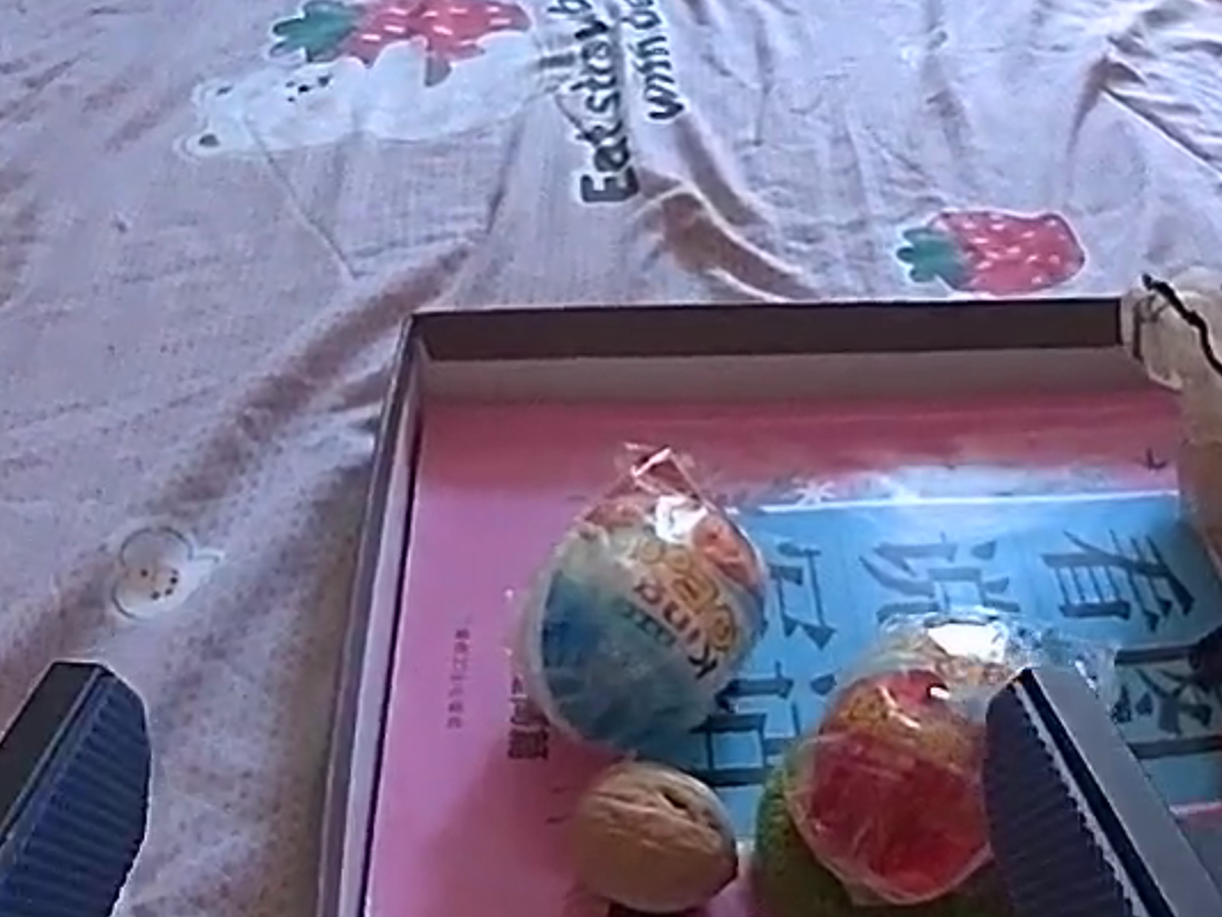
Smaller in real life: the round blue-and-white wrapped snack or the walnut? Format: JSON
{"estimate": "walnut"}

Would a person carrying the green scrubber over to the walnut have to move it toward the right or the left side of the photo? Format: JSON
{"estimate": "left"}

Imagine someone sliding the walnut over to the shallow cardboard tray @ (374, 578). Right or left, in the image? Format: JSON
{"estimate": "left"}

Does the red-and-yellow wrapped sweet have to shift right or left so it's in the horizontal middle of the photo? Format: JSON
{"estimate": "left"}

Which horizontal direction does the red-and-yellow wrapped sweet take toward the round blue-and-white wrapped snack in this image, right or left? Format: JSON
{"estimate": "left"}

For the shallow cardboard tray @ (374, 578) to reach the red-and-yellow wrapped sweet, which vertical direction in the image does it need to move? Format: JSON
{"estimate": "down"}

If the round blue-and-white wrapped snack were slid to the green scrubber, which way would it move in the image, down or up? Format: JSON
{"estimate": "down"}

